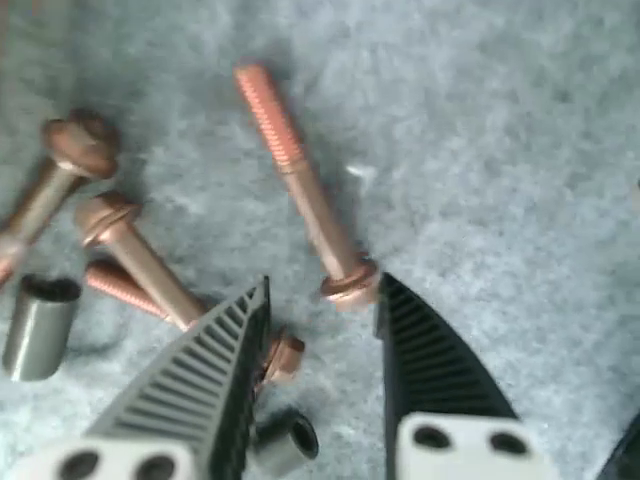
Let me know the depth of the grey sleeve @ <38, 325>. I need it in metres. Format: JSON
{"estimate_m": 0.145}

For this image, is the long bolt @ <300, 180> less than 0.06 m away from the camera? Format: JSON
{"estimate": false}

Say the depth of pixel <411, 209>. I need it in metres. Format: JSON
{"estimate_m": 0.129}

Judging from the image, how far is pixel <436, 396> from the long bolt @ <300, 180>, in metres? Format: JSON
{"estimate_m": 0.066}

Compare the depth of pixel <608, 119> and pixel <436, 396>; which is closer to the camera? Format: JSON
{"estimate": "pixel <436, 396>"}

More than 0.08 m between the camera and pixel <289, 126>? Format: JSON
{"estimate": true}

